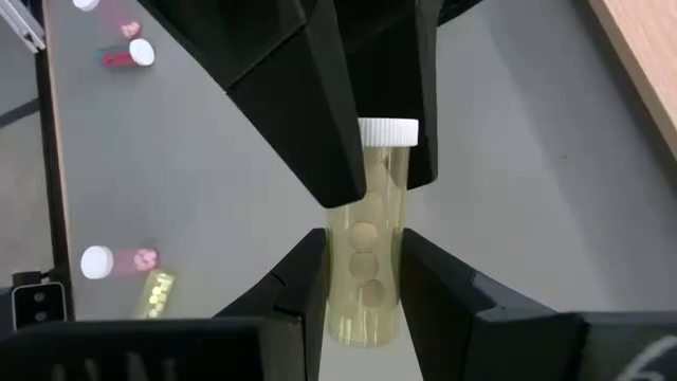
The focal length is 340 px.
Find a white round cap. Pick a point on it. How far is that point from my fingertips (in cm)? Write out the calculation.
Where the fingertips would meet: at (369, 248), depth: about 10.9 cm
White round cap: at (97, 260), depth: about 27.5 cm
Ahead = object depth - fingertip depth = 27.5 - 10.9 = 16.6 cm
Right of the fingertips: about -20.4 cm
Down from the fingertips: about 3.9 cm
Straight-line distance = sqrt(ahead^2 + right^2 + down^2) = sqrt(16.6^2 + (-20.4)^2 + 3.9^2) = 26.6 cm
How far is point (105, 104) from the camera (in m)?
0.381
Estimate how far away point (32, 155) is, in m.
0.397
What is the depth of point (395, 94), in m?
0.104
